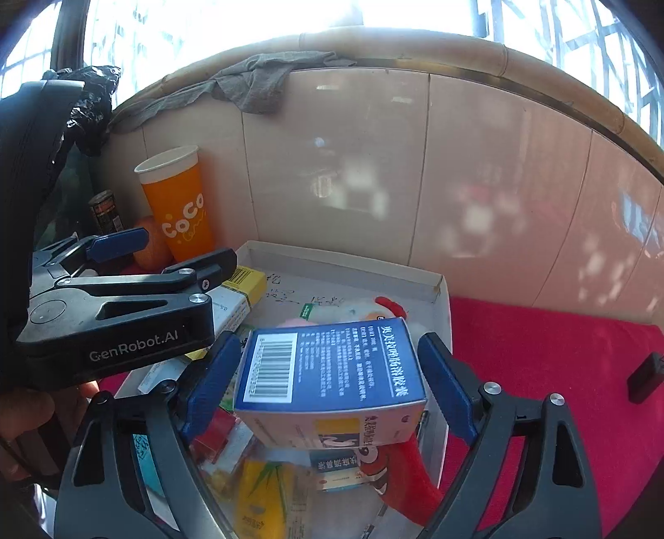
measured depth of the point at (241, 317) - 22.9 centimeters
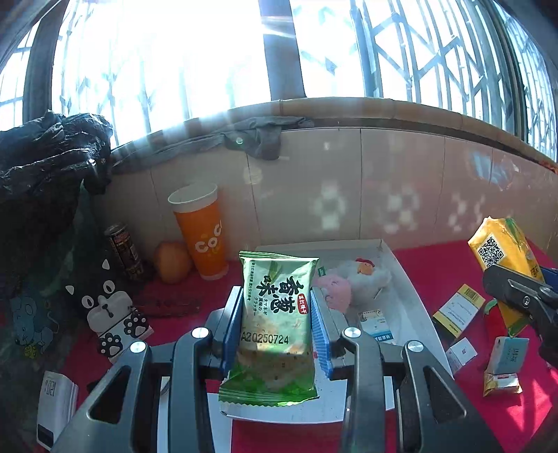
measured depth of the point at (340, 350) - 7.4 centimeters
